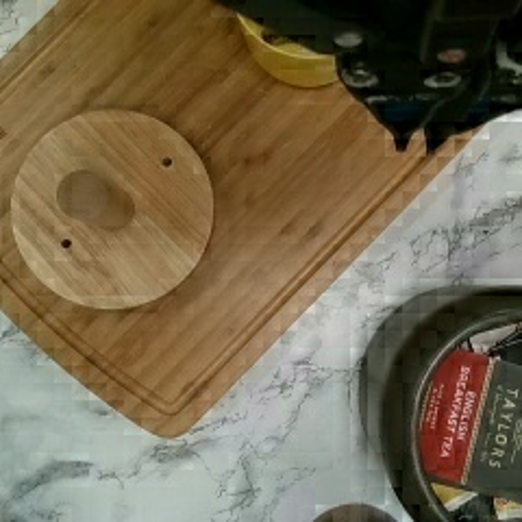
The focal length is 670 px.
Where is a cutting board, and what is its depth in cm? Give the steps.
Location: (314, 179)
Edges: (34, 31), (312, 300)
Span in pixels = √((312 - 34)² + (300 - 31)²) = 387 px
Physical span ≈ 29.5 cm
Distance = focal length × physical span / span in pixels = 670 × 29.5 / 387 = 51.1 cm
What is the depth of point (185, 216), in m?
0.477
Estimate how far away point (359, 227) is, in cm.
50.6
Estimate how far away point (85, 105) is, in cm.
50.5
